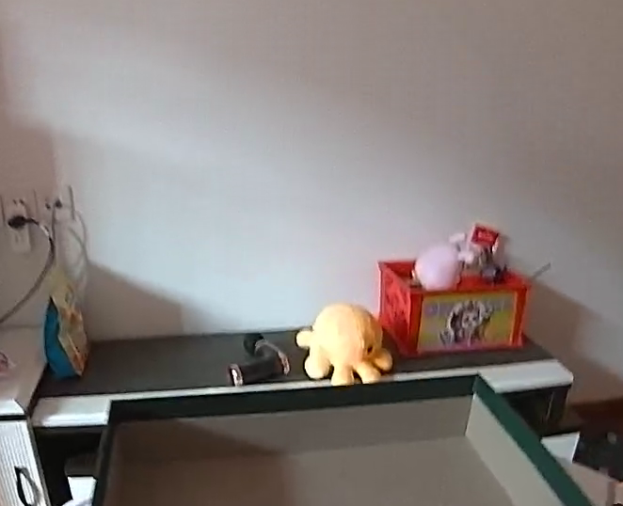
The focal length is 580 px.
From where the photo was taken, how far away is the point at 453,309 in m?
1.305

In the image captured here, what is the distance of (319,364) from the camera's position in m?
1.192

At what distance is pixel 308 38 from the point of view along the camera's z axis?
1.301 meters

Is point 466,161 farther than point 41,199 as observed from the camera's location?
Yes

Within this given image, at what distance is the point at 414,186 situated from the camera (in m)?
1.439

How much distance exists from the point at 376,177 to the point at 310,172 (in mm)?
167

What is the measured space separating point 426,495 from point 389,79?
1.157m

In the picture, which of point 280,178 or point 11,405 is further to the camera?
point 280,178

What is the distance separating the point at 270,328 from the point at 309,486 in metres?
1.069

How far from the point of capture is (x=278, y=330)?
4.656 ft

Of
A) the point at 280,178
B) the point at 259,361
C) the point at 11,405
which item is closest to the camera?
the point at 11,405

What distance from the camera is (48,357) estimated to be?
113.9 cm

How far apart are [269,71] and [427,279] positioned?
0.594 m

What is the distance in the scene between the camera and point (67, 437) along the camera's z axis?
3.343 feet

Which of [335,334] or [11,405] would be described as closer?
[11,405]

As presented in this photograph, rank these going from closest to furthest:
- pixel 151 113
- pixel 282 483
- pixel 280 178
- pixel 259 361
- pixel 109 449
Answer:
pixel 109 449 < pixel 282 483 < pixel 259 361 < pixel 151 113 < pixel 280 178

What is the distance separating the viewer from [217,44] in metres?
1.258

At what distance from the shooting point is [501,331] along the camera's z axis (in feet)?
4.427

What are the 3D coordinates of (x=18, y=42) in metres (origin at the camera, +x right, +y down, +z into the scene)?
(-0.628, -0.507, 1.143)

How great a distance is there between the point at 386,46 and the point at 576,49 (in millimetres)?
597

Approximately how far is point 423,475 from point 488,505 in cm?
5.6

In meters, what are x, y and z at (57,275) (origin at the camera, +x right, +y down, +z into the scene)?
(-0.561, 0.040, 1.207)

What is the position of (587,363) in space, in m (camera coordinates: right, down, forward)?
(0.915, 0.310, 1.714)
